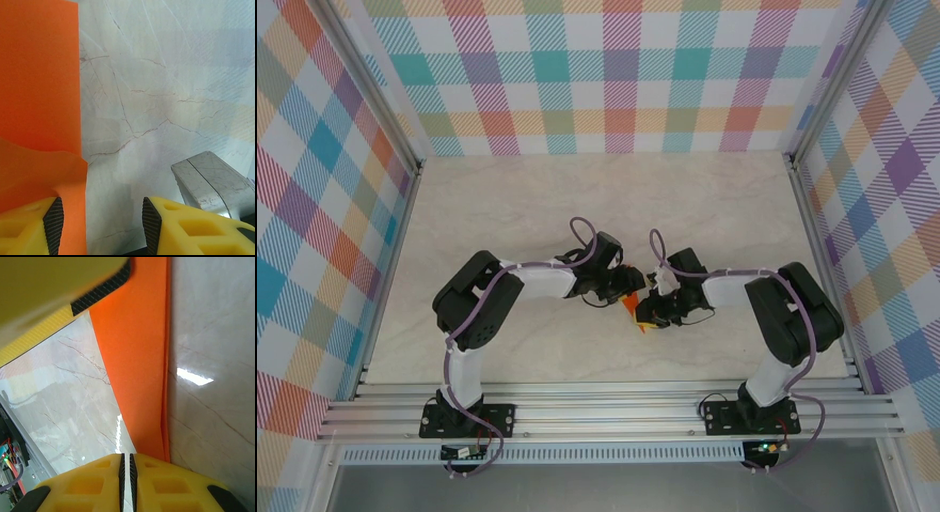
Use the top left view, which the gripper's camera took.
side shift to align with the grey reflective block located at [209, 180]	Right by 4.7 centimeters
